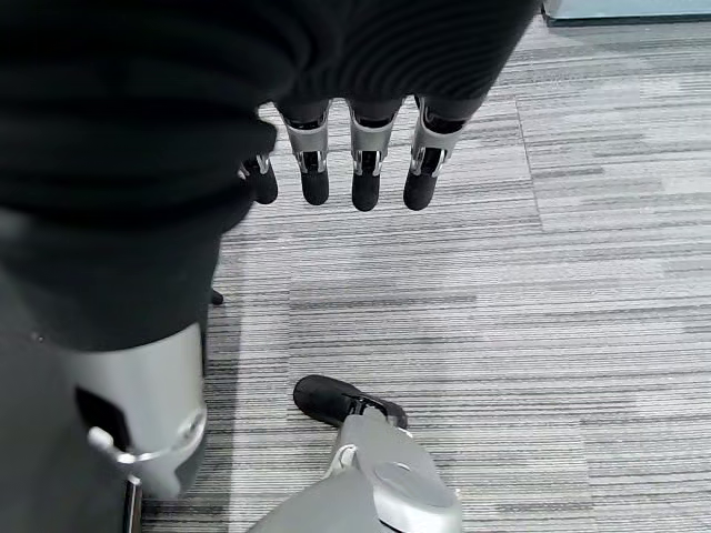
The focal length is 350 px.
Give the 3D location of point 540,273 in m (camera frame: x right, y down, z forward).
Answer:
(0.335, -0.014, 0.586)

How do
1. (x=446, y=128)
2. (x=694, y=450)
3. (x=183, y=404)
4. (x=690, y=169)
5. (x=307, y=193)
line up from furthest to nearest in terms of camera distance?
(x=690, y=169)
(x=694, y=450)
(x=307, y=193)
(x=446, y=128)
(x=183, y=404)

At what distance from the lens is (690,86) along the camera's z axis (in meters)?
0.66

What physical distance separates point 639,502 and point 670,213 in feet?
1.51

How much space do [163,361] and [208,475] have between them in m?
0.58

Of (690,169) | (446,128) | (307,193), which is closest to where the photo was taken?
(446,128)

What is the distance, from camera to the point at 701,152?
62.3 cm

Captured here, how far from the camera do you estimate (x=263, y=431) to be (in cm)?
55.8

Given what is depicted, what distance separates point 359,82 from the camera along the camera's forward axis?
7.8 centimetres

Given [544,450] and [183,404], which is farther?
[544,450]

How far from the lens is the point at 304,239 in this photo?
64.4 centimetres

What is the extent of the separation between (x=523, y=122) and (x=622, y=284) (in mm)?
339

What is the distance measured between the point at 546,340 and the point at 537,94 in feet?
1.56

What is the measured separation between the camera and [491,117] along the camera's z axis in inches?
26.76

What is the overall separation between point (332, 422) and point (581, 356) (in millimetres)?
394

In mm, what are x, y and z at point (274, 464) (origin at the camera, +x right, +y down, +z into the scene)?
(-97, 280, 542)

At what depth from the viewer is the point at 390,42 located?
65 millimetres

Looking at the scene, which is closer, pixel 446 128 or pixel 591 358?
pixel 446 128

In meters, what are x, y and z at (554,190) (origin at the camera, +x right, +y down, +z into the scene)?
(0.382, -0.162, 0.625)

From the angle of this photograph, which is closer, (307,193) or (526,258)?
(307,193)

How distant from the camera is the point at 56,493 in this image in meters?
0.24

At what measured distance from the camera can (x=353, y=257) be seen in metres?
0.62

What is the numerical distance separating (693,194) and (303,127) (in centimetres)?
77.8
